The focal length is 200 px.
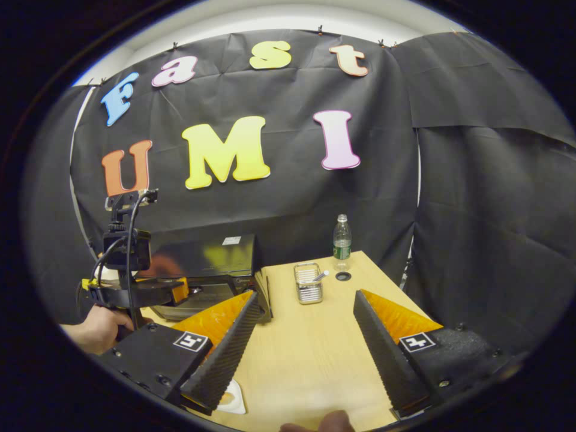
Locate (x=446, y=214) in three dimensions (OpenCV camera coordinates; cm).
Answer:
(71.0, -1.3, 65.5)

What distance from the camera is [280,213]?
0.774 m

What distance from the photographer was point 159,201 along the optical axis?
69.4cm

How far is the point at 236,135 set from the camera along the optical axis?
694 millimetres

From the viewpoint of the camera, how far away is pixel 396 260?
35.73 inches

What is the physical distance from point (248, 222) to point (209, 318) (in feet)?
2.227

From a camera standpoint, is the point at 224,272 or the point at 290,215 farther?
the point at 290,215

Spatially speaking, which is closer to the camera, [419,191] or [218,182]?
[218,182]

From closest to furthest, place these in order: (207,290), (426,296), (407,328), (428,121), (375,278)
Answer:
(407,328)
(207,290)
(375,278)
(428,121)
(426,296)

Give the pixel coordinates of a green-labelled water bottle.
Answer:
(341, 240)

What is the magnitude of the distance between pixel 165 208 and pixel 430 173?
1225mm

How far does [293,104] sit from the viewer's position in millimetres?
687

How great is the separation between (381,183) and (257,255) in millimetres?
644

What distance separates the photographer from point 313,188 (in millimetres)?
766

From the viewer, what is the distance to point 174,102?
23.44 inches

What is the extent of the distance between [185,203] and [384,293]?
2.675 feet

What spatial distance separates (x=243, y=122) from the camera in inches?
26.95

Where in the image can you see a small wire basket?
[308,284]

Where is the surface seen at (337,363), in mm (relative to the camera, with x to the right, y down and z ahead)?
(94, 355, 279)
